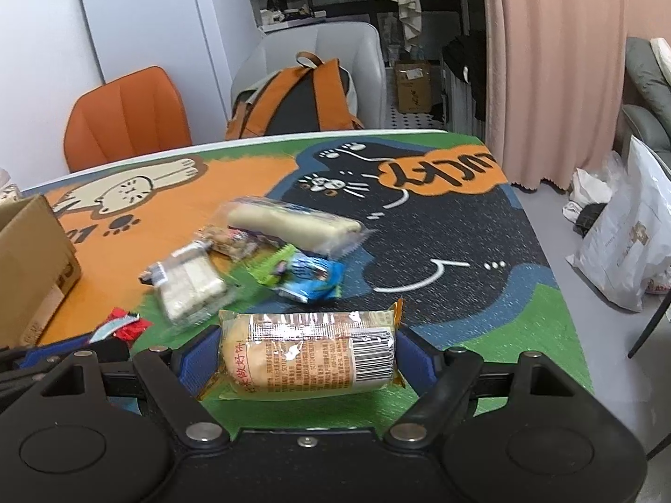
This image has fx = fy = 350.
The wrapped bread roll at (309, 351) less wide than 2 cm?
Nope.
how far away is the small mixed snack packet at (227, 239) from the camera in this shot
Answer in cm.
Looks like 29.7 cm.
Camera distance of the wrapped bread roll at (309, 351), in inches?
Somewhere near 4.9 in.
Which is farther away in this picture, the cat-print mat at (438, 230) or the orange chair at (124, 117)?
The orange chair.
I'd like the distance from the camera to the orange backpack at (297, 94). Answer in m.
0.781 m, roughly.
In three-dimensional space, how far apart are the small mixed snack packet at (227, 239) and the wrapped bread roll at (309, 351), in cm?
Around 19.1 cm.
